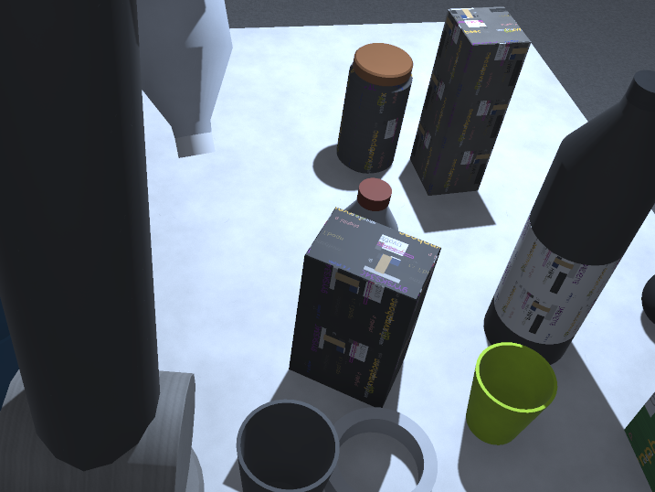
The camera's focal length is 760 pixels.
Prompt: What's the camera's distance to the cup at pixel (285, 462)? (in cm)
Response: 62.3

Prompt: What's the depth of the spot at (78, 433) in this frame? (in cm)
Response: 45.2

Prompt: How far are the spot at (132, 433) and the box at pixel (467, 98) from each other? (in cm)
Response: 51.8

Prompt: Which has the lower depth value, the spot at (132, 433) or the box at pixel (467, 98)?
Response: spot at (132, 433)

